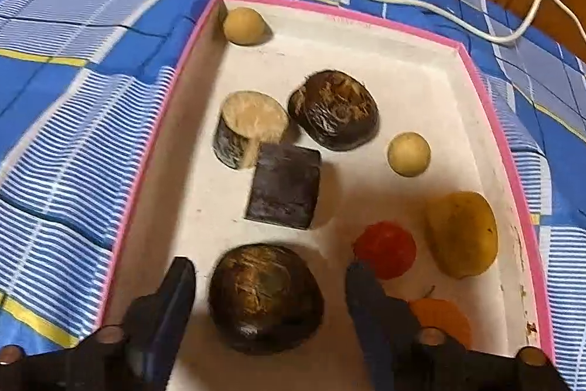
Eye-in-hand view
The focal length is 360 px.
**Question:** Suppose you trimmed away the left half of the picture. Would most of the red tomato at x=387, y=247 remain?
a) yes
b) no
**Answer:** a)

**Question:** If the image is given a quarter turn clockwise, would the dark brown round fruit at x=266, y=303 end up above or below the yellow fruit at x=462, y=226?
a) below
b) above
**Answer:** b)

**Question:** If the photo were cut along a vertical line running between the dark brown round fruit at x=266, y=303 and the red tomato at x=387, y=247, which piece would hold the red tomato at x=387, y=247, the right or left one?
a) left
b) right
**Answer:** b)

